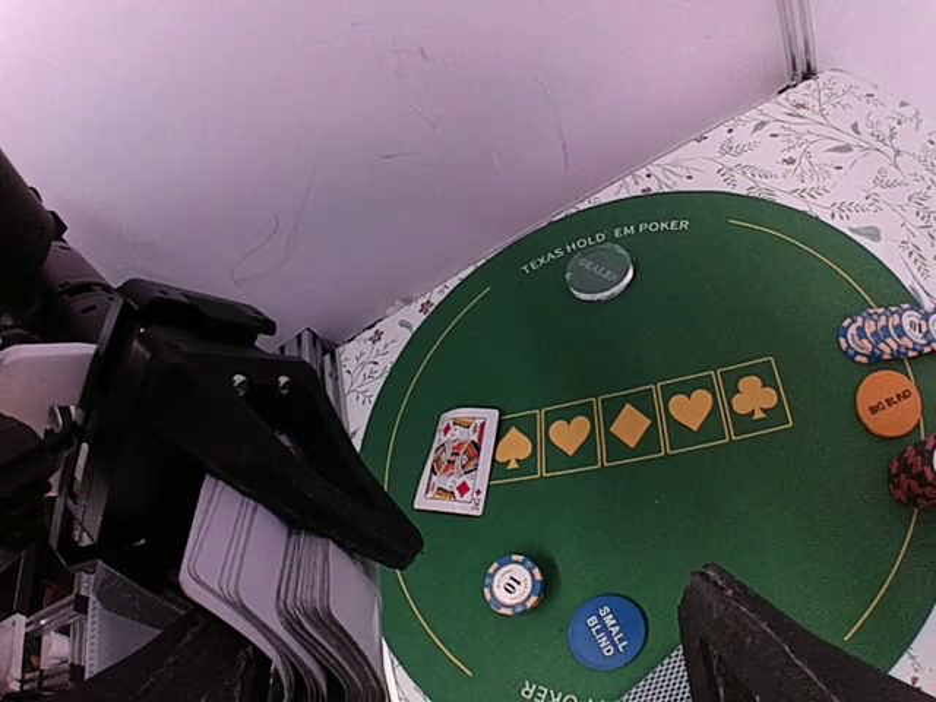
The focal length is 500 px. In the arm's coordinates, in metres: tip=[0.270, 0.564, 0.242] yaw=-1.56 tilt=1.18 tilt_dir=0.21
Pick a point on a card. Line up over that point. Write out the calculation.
Card: at (457, 474)
Going straight down, the gripper lands at: (643, 649)
Error right in the picture ≈ -0.120 m
Error up in the picture ≈ 0.147 m
Picture right, in the arm's axes = (cos(yaw), sin(yaw)) = (cos(-1.56), sin(-1.56)) = (0.011, -1.000)
Picture up, in the arm's axes = (-sin(yaw), cos(yaw)) = (1.000, 0.011)
Move = error right × picture right + error up × picture up = -0.120 × (0.011, -1.000) + 0.147 × (1.000, 0.011) = (0.146, 0.122) m
Target = tip + move = (0.270, 0.564) + (0.146, 0.122) = (0.416, 0.686) m
Length of the move = √(0.146² + 0.122²) = 0.190 m
Lined up to begin with (within 0.02 m)? 0.190 ≥ 0.02, so no
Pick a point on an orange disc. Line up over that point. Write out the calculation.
Orange disc: at (888, 401)
Going straight down, the gripper lands at: (643, 649)
Error right in the picture ≈ 0.195 m
Error up in the picture ≈ 0.107 m
Picture right, in the arm's axes = (cos(yaw), sin(yaw)) = (cos(-1.56), sin(-1.56)) = (0.011, -1.000)
Picture up, in the arm's axes = (-sin(yaw), cos(yaw)) = (1.000, 0.011)
Move = error right × picture right + error up × picture up = 0.195 × (0.011, -1.000) + 0.107 × (1.000, 0.011) = (0.109, -0.194) m
Target = tip + move = (0.270, 0.564) + (0.109, -0.194) = (0.379, 0.370) m
Length of the move = √(0.109² + (-0.194)²) = 0.223 m
Lined up to begin with (within 0.02 m)? 0.223 ≥ 0.02, so no
